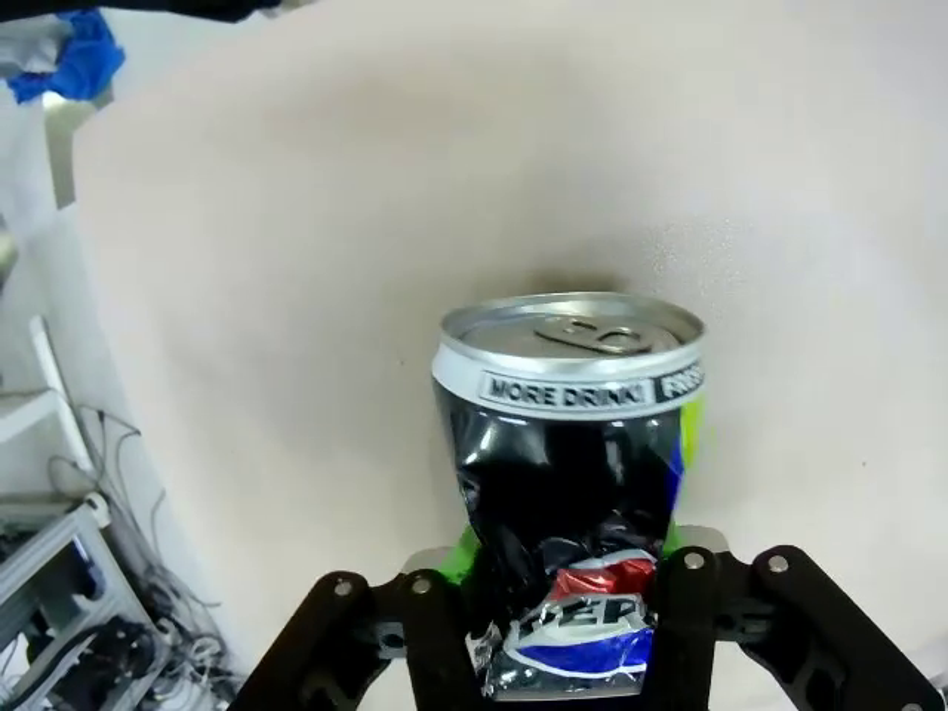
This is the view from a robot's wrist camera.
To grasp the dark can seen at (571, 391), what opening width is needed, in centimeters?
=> I'd say 5.0 cm.
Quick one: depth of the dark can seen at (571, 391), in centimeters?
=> The camera is 9.4 cm from the dark can seen at (571, 391).
